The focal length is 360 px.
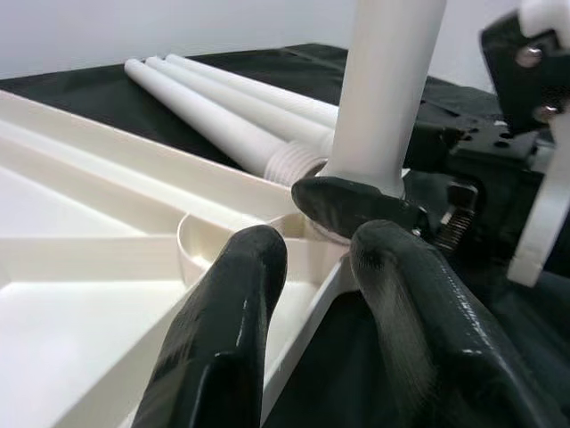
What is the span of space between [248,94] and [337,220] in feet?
0.79

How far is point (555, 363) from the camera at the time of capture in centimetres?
16.4

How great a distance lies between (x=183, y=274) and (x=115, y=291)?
0.114ft

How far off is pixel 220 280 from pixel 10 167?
0.904 feet

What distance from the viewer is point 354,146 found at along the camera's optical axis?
6.44 inches

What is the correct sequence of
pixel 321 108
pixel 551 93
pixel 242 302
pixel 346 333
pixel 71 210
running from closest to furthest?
pixel 242 302
pixel 551 93
pixel 346 333
pixel 71 210
pixel 321 108

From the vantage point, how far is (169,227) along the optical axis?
21.2 cm

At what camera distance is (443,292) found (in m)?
0.06

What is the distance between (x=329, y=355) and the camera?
15.8cm

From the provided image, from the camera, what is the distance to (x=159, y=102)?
0.42m

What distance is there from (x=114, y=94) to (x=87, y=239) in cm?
31.3

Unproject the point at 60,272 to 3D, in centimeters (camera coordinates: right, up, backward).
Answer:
(-12.0, -3.2, -18.4)

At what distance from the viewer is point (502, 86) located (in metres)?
0.14

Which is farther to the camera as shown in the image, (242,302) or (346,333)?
(346,333)

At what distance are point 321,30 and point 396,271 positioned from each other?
85.8 centimetres

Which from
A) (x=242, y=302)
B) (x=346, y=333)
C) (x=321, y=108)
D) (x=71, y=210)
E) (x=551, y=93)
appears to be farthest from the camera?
(x=321, y=108)

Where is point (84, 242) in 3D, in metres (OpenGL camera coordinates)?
(-0.107, -0.017, -0.184)

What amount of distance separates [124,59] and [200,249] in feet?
1.49

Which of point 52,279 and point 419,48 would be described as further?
point 52,279

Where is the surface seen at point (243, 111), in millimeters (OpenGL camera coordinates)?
(-45, 95, -345)

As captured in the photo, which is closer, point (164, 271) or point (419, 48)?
point (419, 48)

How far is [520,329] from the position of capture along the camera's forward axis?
174 millimetres

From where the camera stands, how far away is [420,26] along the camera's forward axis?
13.5 centimetres
